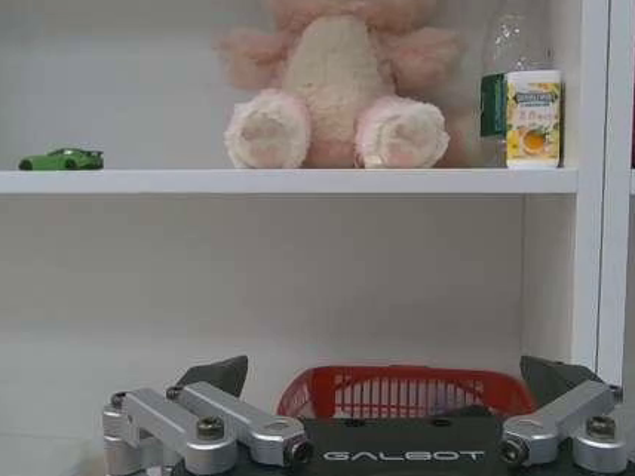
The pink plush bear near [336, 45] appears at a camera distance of 55.8 centimetres.
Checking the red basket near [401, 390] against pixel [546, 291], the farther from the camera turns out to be the red basket near [401, 390].
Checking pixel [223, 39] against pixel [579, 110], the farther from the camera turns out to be pixel [223, 39].
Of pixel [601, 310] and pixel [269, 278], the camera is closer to pixel [601, 310].
